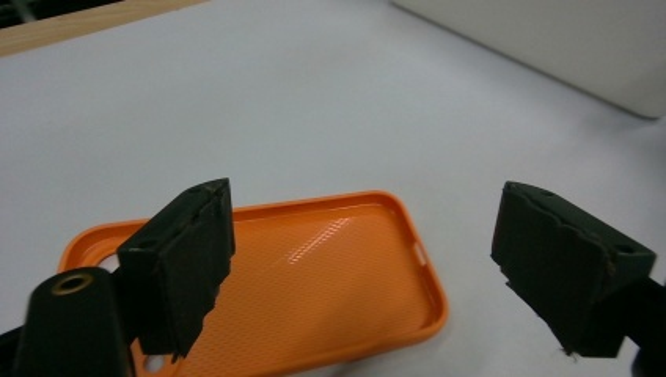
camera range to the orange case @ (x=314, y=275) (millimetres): 155
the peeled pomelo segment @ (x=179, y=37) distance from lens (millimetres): Not in frame.
